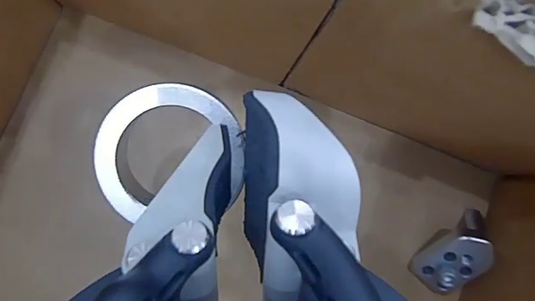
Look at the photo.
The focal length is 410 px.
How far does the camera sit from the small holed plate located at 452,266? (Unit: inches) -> 8.6 inches
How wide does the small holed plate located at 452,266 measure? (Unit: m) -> 0.031 meters
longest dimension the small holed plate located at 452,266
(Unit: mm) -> 46 millimeters
